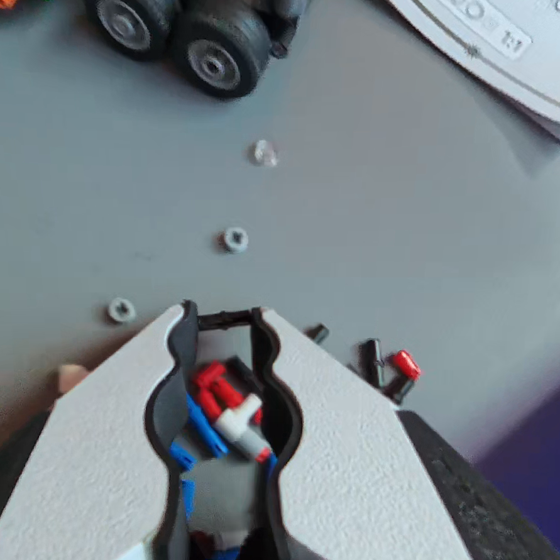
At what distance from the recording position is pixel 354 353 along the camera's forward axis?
0.168 m

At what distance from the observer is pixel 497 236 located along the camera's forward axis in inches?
7.51

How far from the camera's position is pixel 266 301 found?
17.0cm

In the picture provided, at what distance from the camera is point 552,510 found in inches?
6.32

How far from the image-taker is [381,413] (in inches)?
3.69

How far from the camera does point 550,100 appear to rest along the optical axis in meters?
0.207

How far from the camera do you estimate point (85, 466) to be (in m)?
0.076

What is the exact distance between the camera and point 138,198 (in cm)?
17.5
